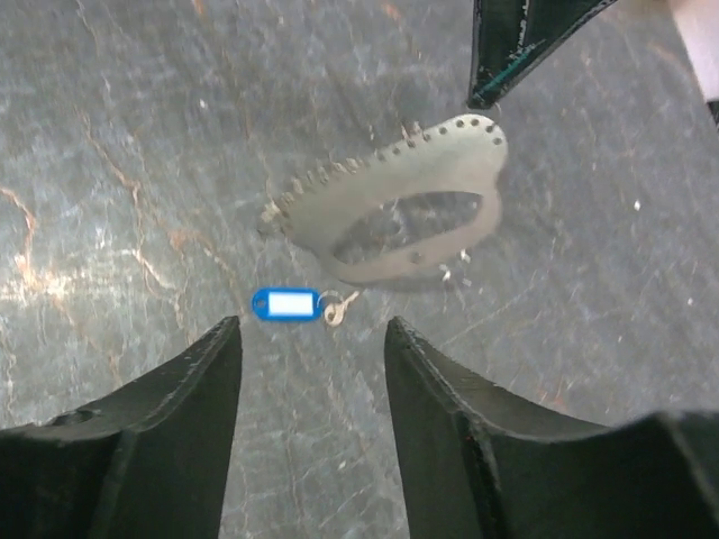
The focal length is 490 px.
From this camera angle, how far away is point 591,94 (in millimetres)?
496

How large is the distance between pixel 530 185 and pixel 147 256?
31.9 cm

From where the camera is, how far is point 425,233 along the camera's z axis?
380 millimetres

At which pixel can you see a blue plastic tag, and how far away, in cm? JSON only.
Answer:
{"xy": [290, 303], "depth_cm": 32.2}

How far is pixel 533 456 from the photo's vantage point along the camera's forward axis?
4.8cm

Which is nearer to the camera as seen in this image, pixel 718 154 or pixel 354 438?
pixel 354 438

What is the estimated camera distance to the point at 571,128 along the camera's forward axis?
472 millimetres

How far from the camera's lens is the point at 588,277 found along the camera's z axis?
1.397 ft

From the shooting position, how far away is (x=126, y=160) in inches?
12.27

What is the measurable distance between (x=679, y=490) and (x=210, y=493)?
0.090 metres

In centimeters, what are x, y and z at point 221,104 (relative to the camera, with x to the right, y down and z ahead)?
(-10.2, -12.1, 34.8)

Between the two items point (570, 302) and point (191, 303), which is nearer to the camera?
point (191, 303)

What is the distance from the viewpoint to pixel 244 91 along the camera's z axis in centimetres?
35.8

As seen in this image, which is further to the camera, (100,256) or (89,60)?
(89,60)

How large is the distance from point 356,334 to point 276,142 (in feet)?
0.500

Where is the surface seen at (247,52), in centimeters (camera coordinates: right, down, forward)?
(-8.7, -16.8, 36.9)

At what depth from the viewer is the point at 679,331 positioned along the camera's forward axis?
44.6 cm

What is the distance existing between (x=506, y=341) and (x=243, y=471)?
0.213m
